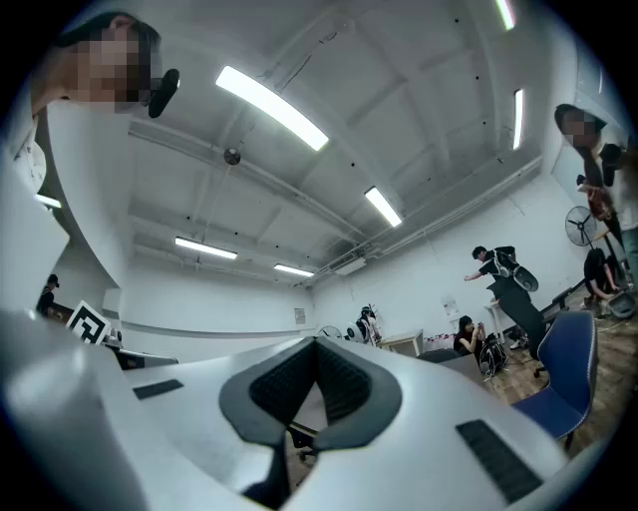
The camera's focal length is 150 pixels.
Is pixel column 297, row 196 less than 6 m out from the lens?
yes

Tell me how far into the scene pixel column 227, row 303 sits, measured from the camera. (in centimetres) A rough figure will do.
approximately 337 cm

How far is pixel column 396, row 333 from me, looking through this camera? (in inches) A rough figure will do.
approximately 123 in

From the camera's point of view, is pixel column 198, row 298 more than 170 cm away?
yes

